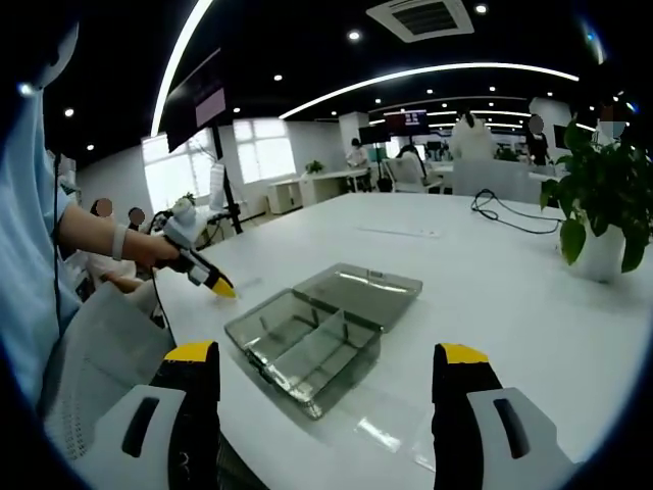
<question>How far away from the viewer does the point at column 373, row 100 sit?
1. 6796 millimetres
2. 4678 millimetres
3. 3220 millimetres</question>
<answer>2</answer>
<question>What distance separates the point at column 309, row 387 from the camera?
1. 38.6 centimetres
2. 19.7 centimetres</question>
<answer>2</answer>
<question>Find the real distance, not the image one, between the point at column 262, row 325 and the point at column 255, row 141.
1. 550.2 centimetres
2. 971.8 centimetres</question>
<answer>1</answer>
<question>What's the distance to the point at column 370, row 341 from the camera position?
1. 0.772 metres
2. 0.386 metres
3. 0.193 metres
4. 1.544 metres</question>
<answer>3</answer>
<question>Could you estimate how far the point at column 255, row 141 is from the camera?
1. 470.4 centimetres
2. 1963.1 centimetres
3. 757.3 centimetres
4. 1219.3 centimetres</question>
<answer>1</answer>
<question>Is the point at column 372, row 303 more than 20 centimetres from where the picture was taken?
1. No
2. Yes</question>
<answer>2</answer>
